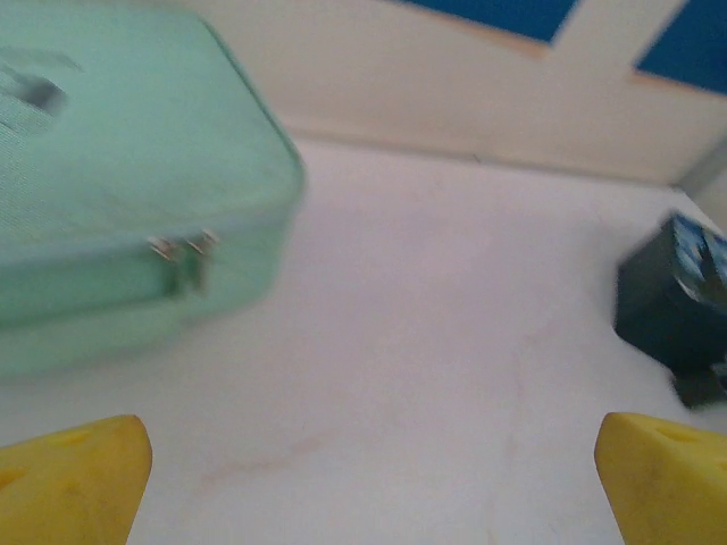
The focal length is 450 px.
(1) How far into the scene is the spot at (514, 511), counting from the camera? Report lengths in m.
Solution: approximately 0.26 metres
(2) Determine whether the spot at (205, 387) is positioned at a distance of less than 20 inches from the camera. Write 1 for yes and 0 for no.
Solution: 1
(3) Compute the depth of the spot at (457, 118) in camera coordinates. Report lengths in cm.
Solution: approximately 50 centimetres
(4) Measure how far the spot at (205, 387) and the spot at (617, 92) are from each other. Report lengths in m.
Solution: approximately 0.56 metres
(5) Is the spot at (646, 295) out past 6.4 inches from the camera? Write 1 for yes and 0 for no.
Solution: 1
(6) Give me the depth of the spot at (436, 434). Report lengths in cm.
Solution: approximately 28 centimetres
